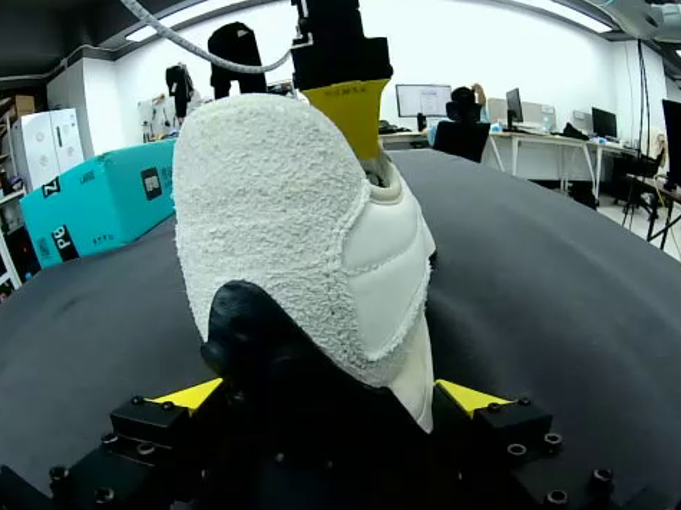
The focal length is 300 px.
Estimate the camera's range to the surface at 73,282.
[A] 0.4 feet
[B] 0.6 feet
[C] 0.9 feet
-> C
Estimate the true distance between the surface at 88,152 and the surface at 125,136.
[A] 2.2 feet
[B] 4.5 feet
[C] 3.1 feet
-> A
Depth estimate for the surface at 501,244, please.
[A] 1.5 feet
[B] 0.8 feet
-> B
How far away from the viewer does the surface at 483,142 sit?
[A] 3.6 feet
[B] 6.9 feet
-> B
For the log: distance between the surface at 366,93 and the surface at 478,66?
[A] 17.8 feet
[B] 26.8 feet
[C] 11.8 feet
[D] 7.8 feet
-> C
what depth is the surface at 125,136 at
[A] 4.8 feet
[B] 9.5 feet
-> B
